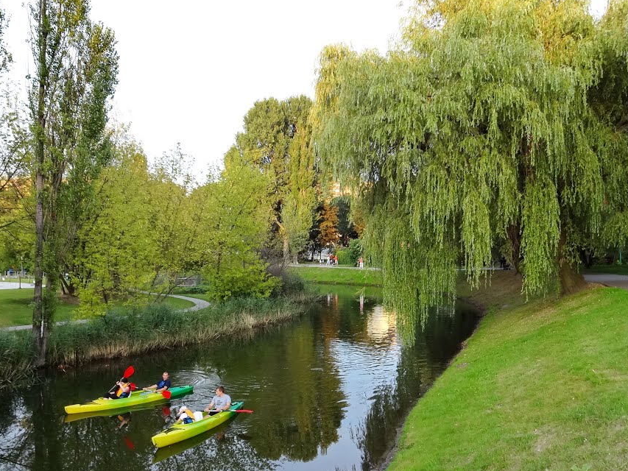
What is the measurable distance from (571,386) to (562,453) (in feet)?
8.28

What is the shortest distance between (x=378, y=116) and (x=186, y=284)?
98.9 ft

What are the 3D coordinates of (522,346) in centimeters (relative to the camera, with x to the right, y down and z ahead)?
(557, 298, 1293)

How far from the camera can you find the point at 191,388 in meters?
14.3

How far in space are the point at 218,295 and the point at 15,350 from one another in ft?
39.7

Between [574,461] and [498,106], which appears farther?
[498,106]

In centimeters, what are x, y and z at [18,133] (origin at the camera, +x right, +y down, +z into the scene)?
(-1050, -362, 1653)

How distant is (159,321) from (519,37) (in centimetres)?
1655

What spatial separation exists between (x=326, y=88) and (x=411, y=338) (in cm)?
900

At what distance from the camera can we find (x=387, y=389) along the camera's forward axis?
47.2 feet

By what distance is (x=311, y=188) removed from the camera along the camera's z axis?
1626 inches

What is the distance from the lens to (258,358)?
18839 mm

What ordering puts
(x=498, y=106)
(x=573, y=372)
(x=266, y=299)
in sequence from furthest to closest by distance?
1. (x=266, y=299)
2. (x=498, y=106)
3. (x=573, y=372)

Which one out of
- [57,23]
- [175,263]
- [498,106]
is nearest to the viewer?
[498,106]

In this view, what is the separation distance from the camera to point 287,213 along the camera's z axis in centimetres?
3793

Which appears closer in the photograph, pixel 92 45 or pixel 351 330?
pixel 92 45

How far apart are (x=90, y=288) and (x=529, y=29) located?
1721cm

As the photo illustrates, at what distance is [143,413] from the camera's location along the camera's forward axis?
42.3 feet

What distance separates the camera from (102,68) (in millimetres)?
17016

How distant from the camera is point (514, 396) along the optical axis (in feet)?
30.0

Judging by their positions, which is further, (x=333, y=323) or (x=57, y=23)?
(x=333, y=323)

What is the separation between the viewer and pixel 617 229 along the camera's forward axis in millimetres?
13773

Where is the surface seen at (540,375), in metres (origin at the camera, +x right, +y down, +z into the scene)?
(4.50, 2.81, 9.62)
